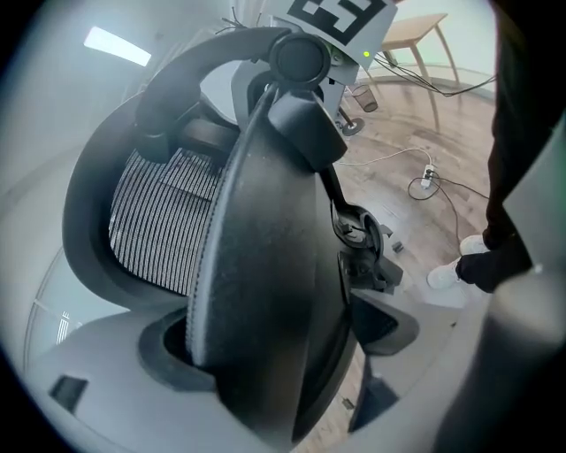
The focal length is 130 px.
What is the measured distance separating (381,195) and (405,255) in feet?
1.58

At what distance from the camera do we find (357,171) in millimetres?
1108

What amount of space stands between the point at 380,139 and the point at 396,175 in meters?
0.45

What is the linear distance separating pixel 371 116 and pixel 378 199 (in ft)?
3.44

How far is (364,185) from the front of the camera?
102.4 centimetres

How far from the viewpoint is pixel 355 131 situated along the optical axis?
1.20 meters

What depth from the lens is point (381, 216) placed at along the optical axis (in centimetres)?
85.7

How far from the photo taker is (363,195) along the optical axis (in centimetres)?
101.2

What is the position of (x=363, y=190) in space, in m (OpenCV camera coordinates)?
(0.693, -0.314, 1.022)

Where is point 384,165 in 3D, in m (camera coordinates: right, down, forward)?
(0.846, -0.513, 0.901)

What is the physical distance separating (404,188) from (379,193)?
7.59 inches

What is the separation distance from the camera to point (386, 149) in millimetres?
896

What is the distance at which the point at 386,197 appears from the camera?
85.5cm

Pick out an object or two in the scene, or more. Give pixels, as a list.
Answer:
- mesh [155,220]

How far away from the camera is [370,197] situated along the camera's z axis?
3.155ft
